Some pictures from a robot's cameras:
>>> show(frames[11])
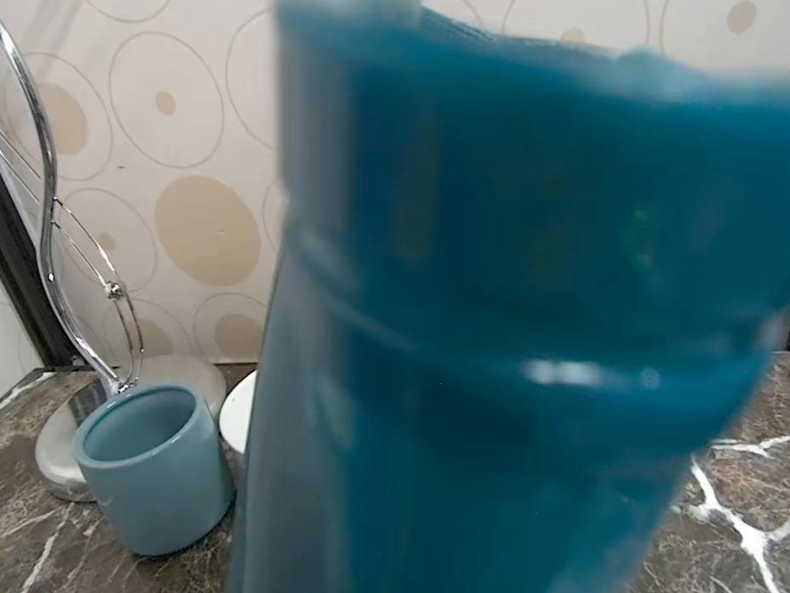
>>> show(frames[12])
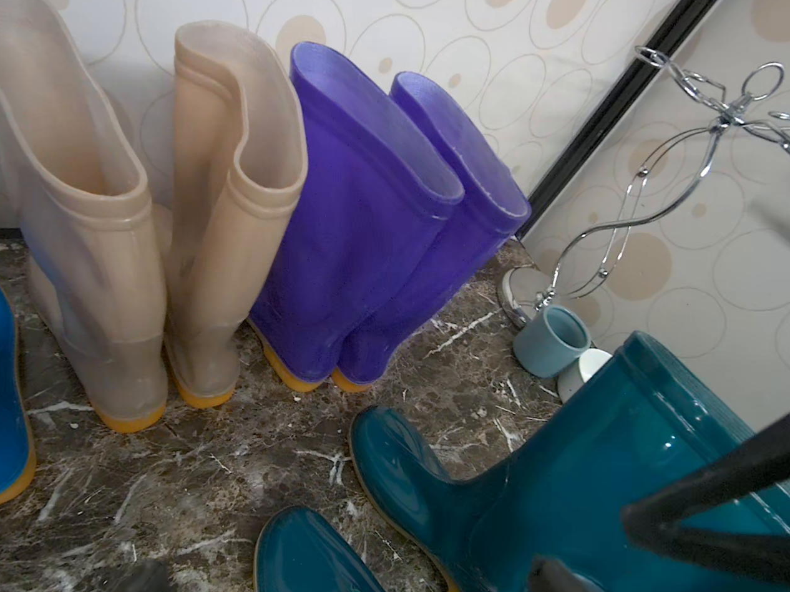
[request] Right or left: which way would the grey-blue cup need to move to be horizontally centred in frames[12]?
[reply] left
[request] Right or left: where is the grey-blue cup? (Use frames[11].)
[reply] left
